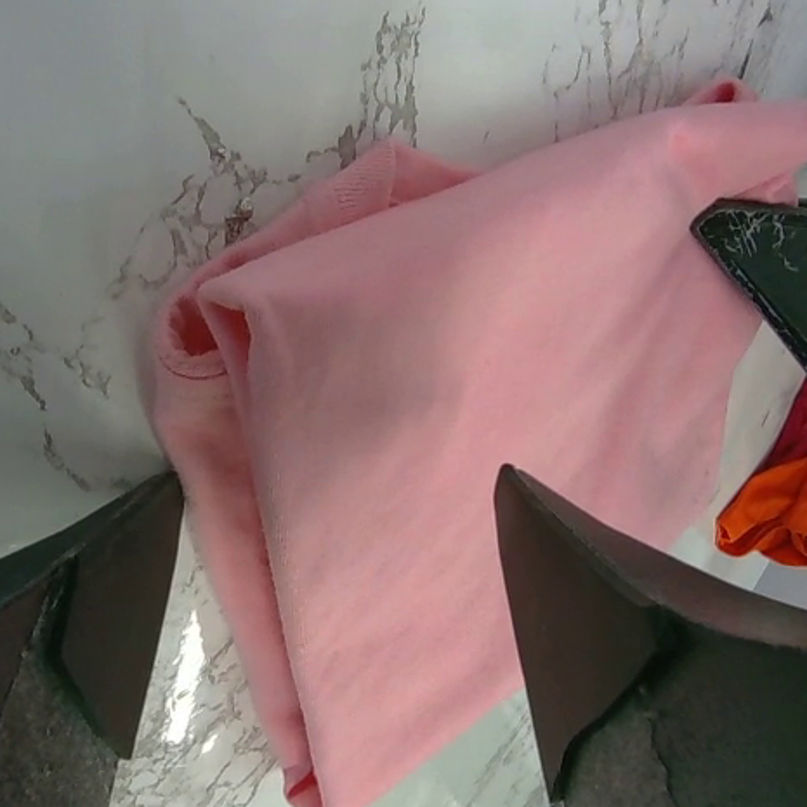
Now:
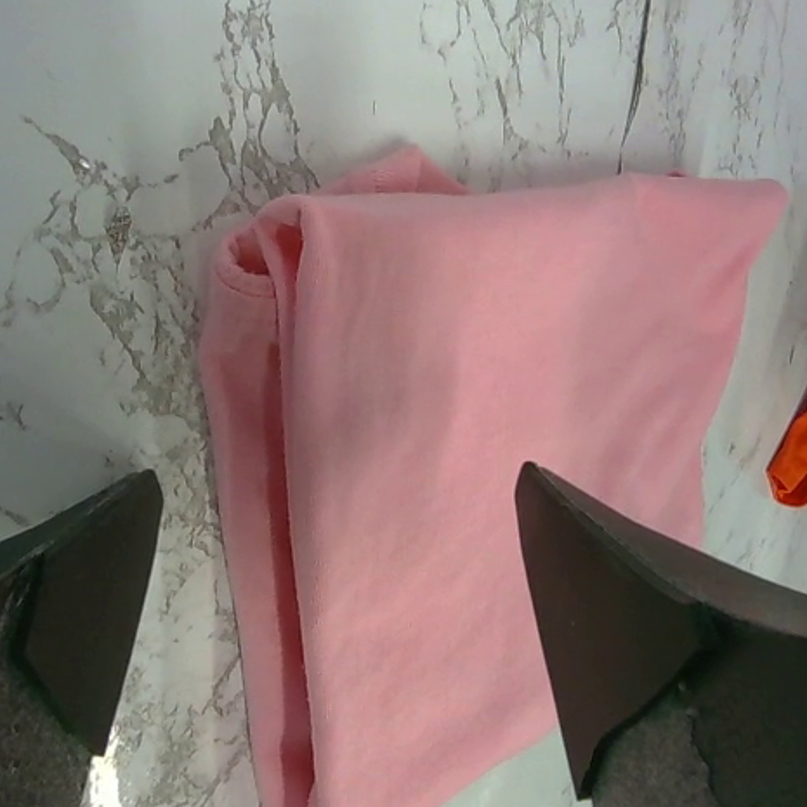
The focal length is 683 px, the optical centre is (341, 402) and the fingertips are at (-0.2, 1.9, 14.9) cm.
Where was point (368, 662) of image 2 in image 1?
[357, 664]
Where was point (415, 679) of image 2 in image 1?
[405, 665]
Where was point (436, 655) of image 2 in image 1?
[427, 637]
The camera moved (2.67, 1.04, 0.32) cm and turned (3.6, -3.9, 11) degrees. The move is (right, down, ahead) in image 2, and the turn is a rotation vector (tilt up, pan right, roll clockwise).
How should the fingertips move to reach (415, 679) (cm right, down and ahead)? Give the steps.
Same point in image 1: (405, 665)
Lens distortion: small
Corrected for the turn = (405, 665) rotated by (-3.6, 3.9, -11) degrees = (510, 696)
Parallax in x = 510 − 415 = 95 px
Pixels from centre = 510 − 341 = 169 px
Depth = (focal length × move right − pixels from centre × move ahead) ÷ parallax = (683 × 2.67 − 169 × 0.32) ÷ 95 = (1823.61 − 54.08) ÷ 95 = 1769.53 ÷ 95 = 18.6 cm
Right of the camera = (x − centre x) × depth ÷ focal length = (415 − 341) × 18.6 ÷ 683 = 2.0 cm
Down from the camera = (y − centre y) × depth ÷ focal length = (679 − 402) × 18.6 ÷ 683 = 7.5 cm
From the fingertips = (right, down, depth) − fingertips = (2.0, 7.5, 18.6) − (-0.2, 1.9, 14.9) = (2.2, 5.6, 3.7) cm
Between the fingers? no
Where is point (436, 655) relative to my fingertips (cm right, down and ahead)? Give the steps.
Same point in image 1: (427, 637)
Lens distortion: small
Corrected for the turn = (427, 637) rotated by (-3.6, 3.9, -11) degrees = (526, 663)
Parallax in x = 526 − 436 = 90 px
Pixels from centre = 526 − 341 = 185 px
Depth = (focal length × move right − pixels from centre × move ahead) ÷ parallax = (683 × 2.67 − 185 × 0.32) ÷ 90 = (1823.61 − 59.2) ÷ 90 = 1764.41 ÷ 90 = 19.6 cm
Right of the camera = (x − centre x) × depth ÷ focal length = (436 − 341) × 19.6 ÷ 683 = 2.7 cm
Down from the camera = (y − centre y) × depth ÷ focal length = (655 − 402) × 19.6 ÷ 683 = 7.3 cm
From the fingertips = (right, down, depth) − fingertips = (2.7, 7.3, 19.6) − (-0.2, 1.9, 14.9) = (2.9, 5.4, 4.7) cm
Between the fingers? no
